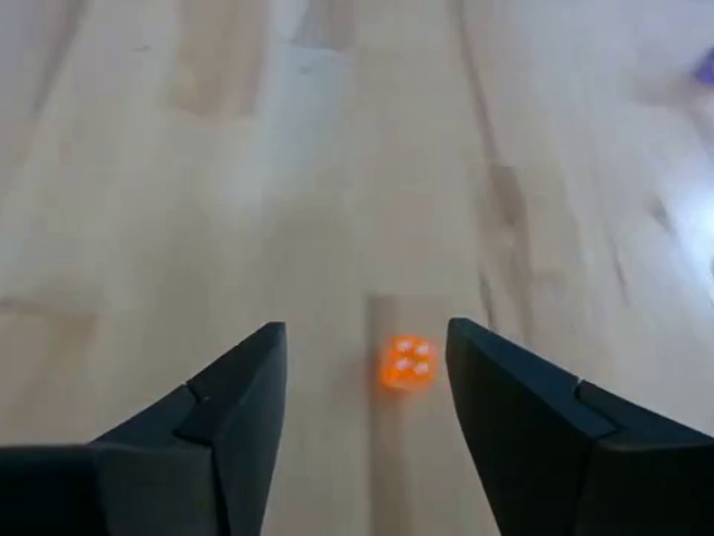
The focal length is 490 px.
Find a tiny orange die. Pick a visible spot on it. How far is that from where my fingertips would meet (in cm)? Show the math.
Where the fingertips would meet: at (377, 348), depth ≈ 10.9 cm
Tiny orange die: at (406, 362), depth ≈ 15.3 cm
Ahead = object depth − fingertip depth = 15.3 − 10.9 = 4.4 cm
Right of the fingertips ≈ 1.4 cm
Down from the fingertips ≈ 1.2 cm
Straight-line distance = √(ahead² + right² + down²) = √(4.4² + 1.4² + 1.2²) = 4.8 cm
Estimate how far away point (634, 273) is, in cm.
18.7
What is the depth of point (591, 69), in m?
0.246
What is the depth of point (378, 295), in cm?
17.1
